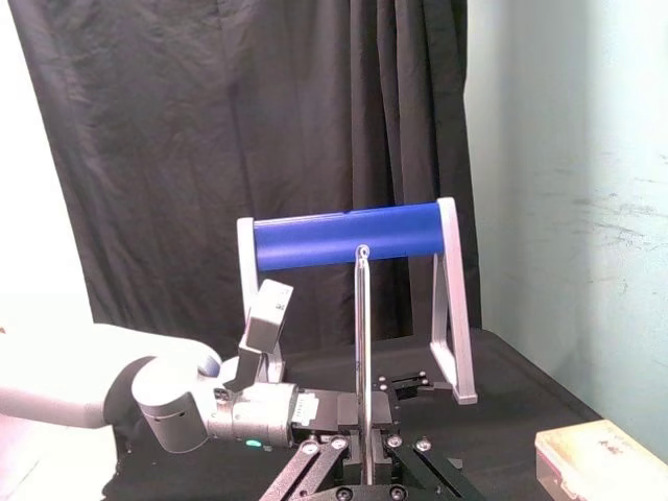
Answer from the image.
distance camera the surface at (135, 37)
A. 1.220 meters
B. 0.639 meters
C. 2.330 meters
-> A. 1.220 meters
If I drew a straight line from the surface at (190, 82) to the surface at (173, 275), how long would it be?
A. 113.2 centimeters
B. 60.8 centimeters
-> B. 60.8 centimeters
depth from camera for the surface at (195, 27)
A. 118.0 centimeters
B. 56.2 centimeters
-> A. 118.0 centimeters
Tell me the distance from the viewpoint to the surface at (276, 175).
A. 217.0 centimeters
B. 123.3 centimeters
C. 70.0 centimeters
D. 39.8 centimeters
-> B. 123.3 centimeters
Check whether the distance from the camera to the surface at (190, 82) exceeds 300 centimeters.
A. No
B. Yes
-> A. No
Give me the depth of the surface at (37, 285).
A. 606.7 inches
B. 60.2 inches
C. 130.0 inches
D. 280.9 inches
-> B. 60.2 inches
